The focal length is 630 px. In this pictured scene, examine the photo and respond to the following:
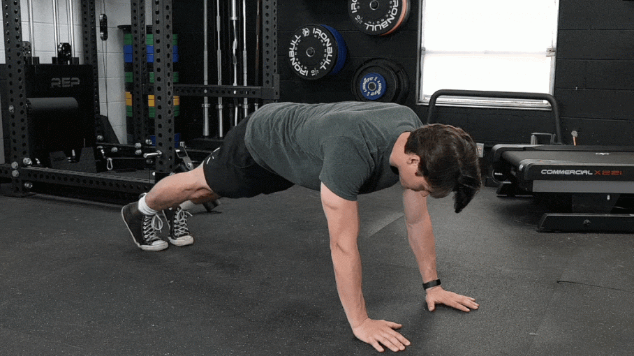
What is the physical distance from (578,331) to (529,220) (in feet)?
5.21

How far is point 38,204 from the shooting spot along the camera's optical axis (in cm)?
374

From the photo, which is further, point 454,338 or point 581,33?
point 581,33

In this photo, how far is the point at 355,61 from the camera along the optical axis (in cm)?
528

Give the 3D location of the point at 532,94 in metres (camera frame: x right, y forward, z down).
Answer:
(1.49, 4.31, -0.58)

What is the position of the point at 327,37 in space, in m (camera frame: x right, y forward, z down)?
(0.09, 5.06, -1.13)

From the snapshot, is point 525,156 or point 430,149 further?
point 525,156

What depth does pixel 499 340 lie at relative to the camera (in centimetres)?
193

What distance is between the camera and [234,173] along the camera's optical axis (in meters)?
2.21

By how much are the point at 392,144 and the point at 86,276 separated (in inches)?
55.2

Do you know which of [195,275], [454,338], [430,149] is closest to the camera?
[430,149]

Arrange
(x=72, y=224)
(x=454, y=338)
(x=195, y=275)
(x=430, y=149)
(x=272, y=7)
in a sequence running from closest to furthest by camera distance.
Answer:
(x=430, y=149) → (x=454, y=338) → (x=195, y=275) → (x=72, y=224) → (x=272, y=7)

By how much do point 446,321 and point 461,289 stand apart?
0.35m

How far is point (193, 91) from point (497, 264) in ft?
9.31

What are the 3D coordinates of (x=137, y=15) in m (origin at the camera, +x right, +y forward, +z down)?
(-1.38, 4.84, -1.25)

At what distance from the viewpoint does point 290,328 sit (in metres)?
2.01

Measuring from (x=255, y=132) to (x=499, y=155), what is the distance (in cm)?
227

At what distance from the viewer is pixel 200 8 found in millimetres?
5676

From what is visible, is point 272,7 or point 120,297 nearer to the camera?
point 120,297

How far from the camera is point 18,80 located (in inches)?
150

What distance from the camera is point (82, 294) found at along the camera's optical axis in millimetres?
2277

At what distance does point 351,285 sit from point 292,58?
12.1 ft

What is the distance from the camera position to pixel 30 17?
14.2ft
